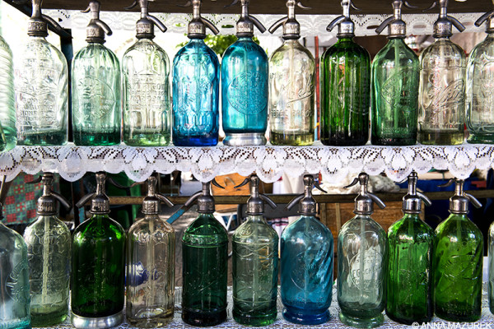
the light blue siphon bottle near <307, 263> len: 0.3 m
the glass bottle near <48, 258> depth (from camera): 1.4 m
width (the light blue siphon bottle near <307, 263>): 0.1 m
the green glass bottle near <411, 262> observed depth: 1.4 m
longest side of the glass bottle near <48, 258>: 0.3 m
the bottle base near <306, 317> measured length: 0.1 m
